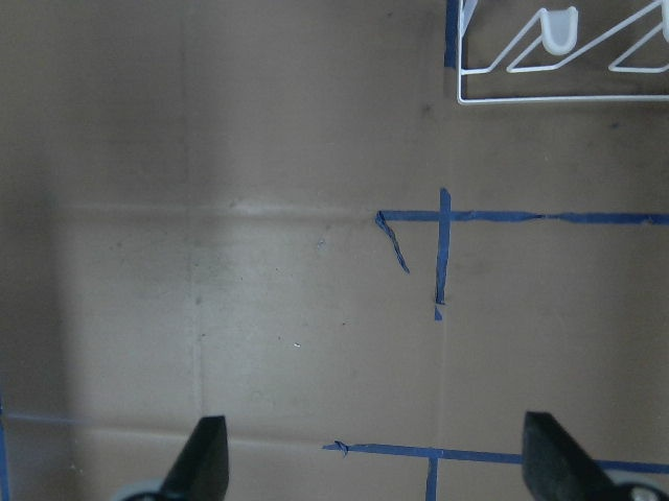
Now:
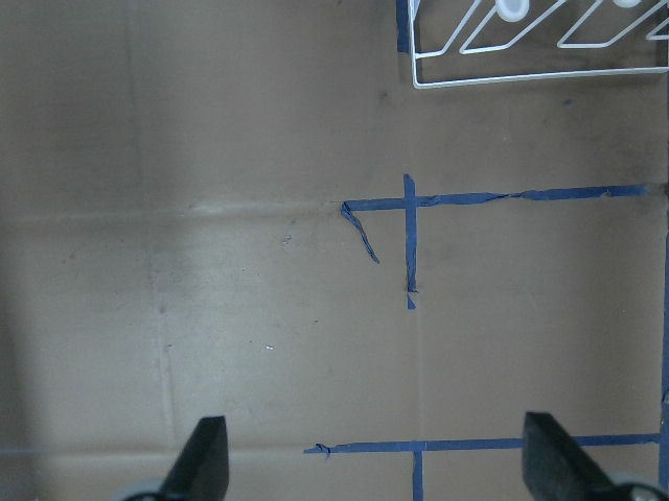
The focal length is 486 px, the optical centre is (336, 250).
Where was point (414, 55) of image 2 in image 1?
[460, 71]
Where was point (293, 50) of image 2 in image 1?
[340, 59]
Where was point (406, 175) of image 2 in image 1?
[442, 189]
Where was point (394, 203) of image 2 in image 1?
[429, 215]
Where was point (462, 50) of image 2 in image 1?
[510, 69]
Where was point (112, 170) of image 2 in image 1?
[160, 165]
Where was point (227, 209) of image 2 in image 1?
[266, 210]
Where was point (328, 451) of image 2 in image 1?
[346, 449]
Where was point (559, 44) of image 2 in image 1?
[611, 67]
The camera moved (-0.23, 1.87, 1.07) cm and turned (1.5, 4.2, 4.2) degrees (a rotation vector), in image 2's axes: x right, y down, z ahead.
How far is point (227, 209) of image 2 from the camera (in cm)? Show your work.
In image 1: (266, 210)
Lens distortion: small
Without the rotation = (266, 210) rotated by (-1.5, -4.2, -4.2) degrees = (227, 229)
Disparity in y = 229 - 209 = 20 px
Pixels from centre = 229 - 250 = -21 px
Depth = (focal length × move down - pixels from centre × move ahead) / disparity = (486 × 1.87 - (-21) × 1.07) / 20 = (908.82 - (-22.47)) / 20 = 931.29 / 20 = 46.6 cm
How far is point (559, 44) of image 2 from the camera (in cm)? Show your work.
In image 1: (611, 67)
Lens distortion: small
Without the rotation = (611, 67) rotated by (-1.5, -4.2, -4.2) degrees = (551, 70)
Disparity in y = 70 - 44 = 26 px
Pixels from centre = 70 - 250 = -180 px
Depth = (focal length × move down - pixels from centre × move ahead) / disparity = (486 × 1.87 - (-180) × 1.07) / 26 = (908.82 - (-192.6)) / 26 = 1101.42 / 26 = 42.4 cm
